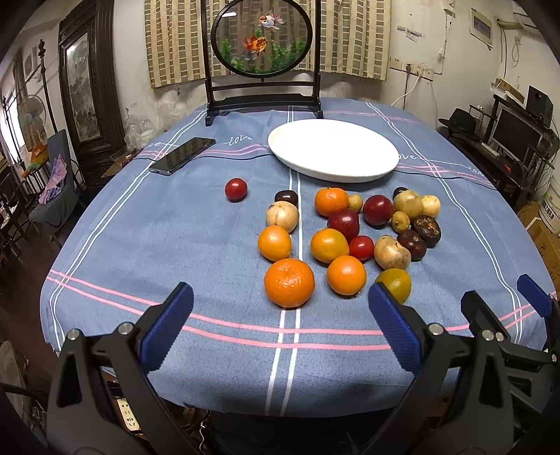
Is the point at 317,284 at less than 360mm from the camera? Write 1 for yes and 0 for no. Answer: 1
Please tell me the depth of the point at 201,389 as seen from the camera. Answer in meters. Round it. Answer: 0.12m
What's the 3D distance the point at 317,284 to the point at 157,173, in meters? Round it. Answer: 0.37m
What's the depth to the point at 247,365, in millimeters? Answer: 141mm
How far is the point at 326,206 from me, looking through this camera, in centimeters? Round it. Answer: 26cm
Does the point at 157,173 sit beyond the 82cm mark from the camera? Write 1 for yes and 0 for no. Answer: 0
